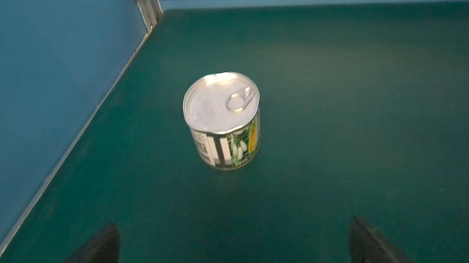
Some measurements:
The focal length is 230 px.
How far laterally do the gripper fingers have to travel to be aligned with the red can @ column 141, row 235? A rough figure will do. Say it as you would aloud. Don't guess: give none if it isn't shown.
none
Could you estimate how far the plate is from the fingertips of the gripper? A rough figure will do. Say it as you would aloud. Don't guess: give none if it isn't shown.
none
